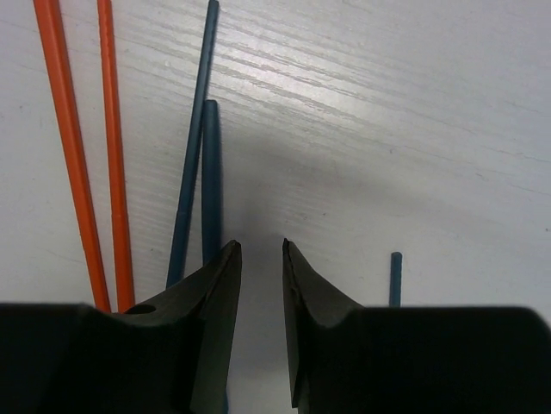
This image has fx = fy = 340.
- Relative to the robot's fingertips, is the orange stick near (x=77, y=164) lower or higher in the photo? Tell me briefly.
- In the photo, the orange stick near (x=77, y=164) appears higher than the robot's fingertips.
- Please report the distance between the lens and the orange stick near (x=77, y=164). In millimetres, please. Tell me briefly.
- Approximately 141 mm.
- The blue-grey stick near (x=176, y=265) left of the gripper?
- Yes.
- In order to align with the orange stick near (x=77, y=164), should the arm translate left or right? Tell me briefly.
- Left.
